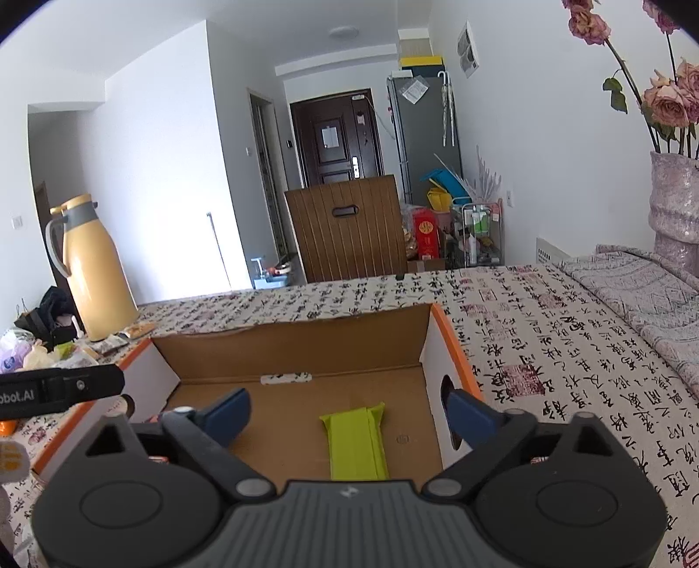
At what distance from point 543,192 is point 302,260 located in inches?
40.33

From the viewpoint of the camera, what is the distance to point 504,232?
5.645ft

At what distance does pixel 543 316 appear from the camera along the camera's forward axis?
1.206 ft

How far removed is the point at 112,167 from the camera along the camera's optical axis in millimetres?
2327

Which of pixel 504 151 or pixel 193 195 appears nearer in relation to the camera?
pixel 504 151

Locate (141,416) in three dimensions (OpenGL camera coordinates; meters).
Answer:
(-0.217, -0.104, -0.276)

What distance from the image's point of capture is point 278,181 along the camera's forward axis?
11.862 feet

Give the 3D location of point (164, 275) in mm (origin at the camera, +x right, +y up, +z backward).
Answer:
(-1816, 400, -2796)

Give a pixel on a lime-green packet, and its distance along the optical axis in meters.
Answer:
[356,441], 0.218 meters

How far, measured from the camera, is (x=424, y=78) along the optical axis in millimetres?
2212

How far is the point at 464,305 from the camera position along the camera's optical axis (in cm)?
43.4

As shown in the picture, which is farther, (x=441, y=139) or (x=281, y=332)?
(x=441, y=139)

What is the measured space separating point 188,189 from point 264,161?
3.696 ft

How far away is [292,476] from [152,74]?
11.067 feet

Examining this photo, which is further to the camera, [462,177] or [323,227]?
[462,177]

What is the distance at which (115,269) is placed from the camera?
542mm

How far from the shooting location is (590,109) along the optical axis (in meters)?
0.61

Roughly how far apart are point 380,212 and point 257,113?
2953mm
